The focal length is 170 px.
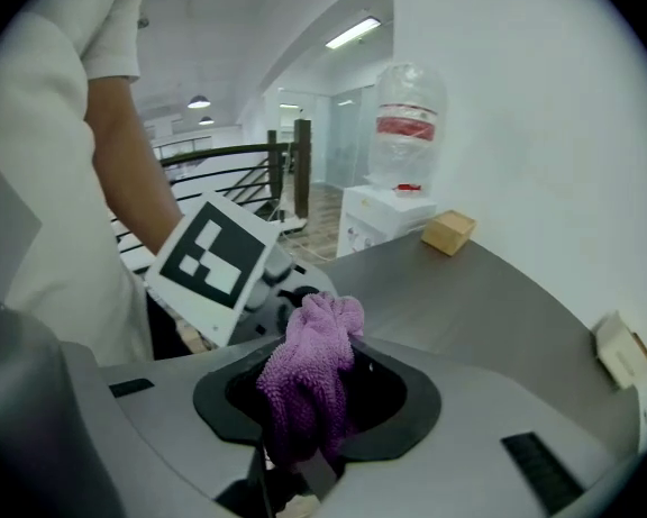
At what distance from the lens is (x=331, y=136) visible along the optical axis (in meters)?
3.350

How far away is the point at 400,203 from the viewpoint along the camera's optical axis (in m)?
0.525

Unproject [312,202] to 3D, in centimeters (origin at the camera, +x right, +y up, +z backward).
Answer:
(-17.9, 96.0, -278.4)

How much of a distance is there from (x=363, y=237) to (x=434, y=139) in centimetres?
43.5

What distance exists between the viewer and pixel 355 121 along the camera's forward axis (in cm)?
269.8

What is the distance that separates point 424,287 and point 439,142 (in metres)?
0.515

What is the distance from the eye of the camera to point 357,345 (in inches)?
3.46

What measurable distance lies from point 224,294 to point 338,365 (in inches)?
3.00

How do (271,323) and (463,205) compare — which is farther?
(463,205)

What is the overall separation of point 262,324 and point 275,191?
1895mm

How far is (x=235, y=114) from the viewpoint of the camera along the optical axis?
3337 millimetres

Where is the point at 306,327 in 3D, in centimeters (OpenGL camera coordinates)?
(-1.1, -4.2, -10.0)

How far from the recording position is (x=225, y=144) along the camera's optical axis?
3898 mm

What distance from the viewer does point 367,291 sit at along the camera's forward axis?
330 mm

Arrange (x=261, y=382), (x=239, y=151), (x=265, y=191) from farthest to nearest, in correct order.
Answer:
(x=265, y=191) > (x=239, y=151) > (x=261, y=382)

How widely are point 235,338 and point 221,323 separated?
0.043m

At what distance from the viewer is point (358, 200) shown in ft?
2.039

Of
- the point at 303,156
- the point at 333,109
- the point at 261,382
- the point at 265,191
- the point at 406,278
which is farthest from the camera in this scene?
the point at 333,109

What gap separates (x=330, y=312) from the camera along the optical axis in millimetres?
110

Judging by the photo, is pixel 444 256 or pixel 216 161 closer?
pixel 444 256

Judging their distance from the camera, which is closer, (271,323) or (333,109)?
(271,323)

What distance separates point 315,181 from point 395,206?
13.103ft

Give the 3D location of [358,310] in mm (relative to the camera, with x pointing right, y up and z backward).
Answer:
(26, -37, -119)
